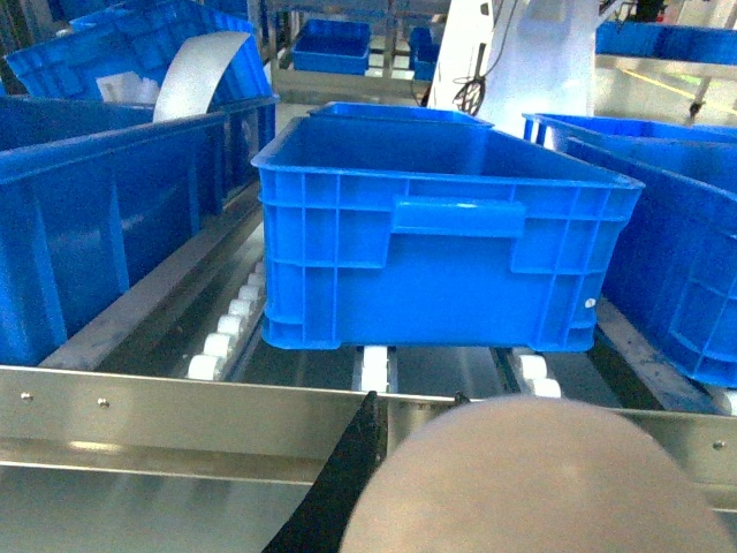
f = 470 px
Verify: the point at pixel (536, 485) has smaller depth from the camera than pixel (567, 318). True or false?
Answer: True.
Depth estimate for pixel (133, 103), please. Measure in m. Round it.
Answer: 0.76m.
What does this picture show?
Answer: Blue plastic bins sit on a metal rack with white rollers, with a blurry, pale rounded shape close to the camera at the bottom.
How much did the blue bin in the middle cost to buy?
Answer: I can't tell its price from the photo.
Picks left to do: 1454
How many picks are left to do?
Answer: There are 1454 picks left to do.
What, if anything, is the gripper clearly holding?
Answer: It isn't clearly holding anything.
Are the camera and pixel (485, 506) separated by more than 0.04m? True or false?
Answer: True.
which one is more distant pixel (74, 363) or pixel (372, 399)
Answer: Pixel (74, 363).
